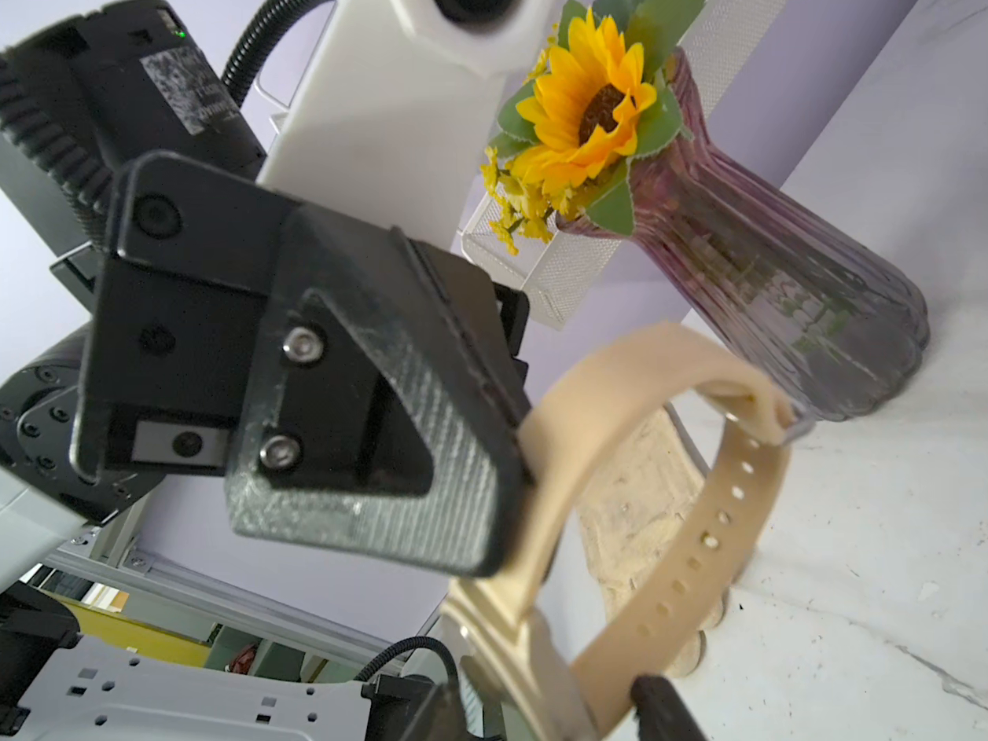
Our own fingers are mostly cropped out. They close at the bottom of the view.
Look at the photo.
The gold case @ (537, 698) lies roughly 3 centimeters from the fingertips.
